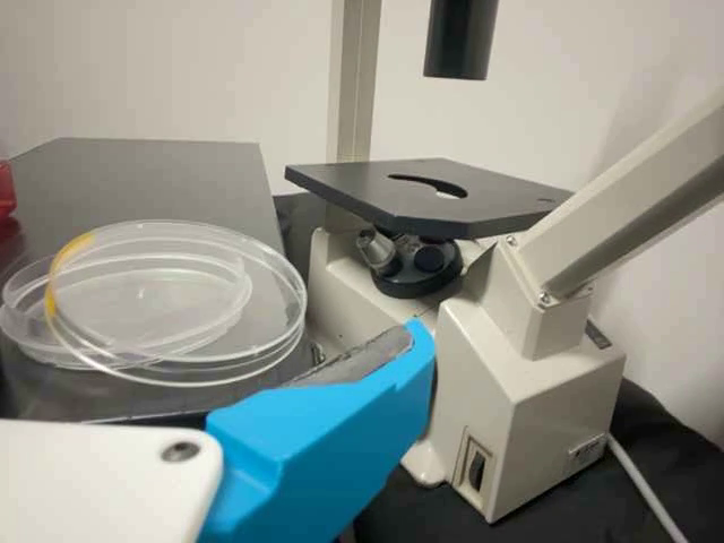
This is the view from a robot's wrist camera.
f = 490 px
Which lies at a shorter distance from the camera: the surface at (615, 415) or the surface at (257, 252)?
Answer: the surface at (257, 252)
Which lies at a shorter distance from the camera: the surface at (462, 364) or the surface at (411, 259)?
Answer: the surface at (462, 364)
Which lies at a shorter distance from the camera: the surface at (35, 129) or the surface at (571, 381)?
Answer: the surface at (571, 381)
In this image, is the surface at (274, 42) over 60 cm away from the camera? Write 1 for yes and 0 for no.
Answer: 1
